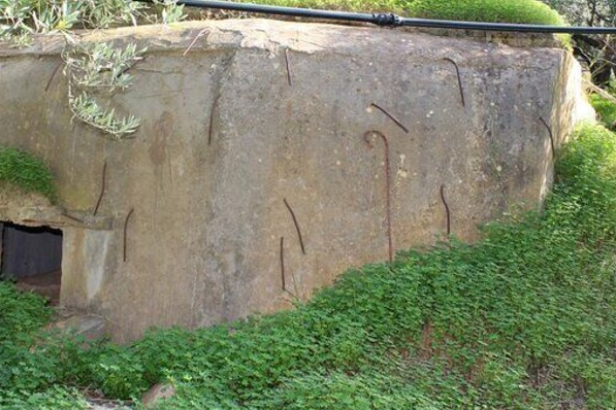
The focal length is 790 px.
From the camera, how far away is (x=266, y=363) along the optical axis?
5.34m

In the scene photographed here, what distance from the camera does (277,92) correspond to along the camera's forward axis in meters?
6.33

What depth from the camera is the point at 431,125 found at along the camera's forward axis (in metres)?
6.57

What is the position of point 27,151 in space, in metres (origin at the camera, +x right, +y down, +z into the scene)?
(-2.56, -0.48, 7.11)

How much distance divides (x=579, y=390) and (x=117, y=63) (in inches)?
150

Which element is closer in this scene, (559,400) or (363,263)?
(559,400)

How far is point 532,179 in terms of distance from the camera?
6774 millimetres

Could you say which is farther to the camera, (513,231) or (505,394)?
(513,231)

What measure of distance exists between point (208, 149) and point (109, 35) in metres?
1.53

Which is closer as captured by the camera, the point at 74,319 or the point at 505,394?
the point at 505,394

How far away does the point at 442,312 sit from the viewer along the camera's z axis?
583 centimetres

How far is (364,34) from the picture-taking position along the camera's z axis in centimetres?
691

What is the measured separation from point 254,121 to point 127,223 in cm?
142

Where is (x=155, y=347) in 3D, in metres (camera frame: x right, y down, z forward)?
(-1.12, 1.05, 5.80)

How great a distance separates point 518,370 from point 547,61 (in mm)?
2920

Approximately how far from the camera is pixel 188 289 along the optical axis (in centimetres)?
632

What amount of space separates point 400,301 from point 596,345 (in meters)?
1.37

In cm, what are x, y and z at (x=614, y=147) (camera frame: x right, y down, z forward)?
(278, -52, 736)

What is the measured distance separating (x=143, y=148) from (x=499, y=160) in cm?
298

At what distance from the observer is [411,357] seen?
221 inches

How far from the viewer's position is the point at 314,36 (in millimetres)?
6640
